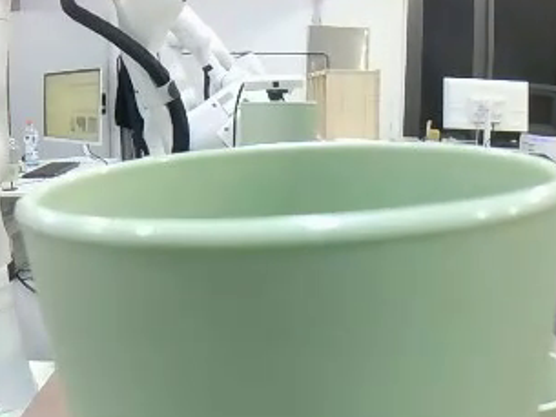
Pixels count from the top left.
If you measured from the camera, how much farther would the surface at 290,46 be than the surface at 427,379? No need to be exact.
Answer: 5.6 metres.
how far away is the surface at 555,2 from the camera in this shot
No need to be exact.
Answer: 5.3 metres.
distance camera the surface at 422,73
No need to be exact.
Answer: 5.6 metres.
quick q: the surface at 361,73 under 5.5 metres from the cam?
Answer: Yes.
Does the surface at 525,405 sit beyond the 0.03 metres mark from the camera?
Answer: Yes.
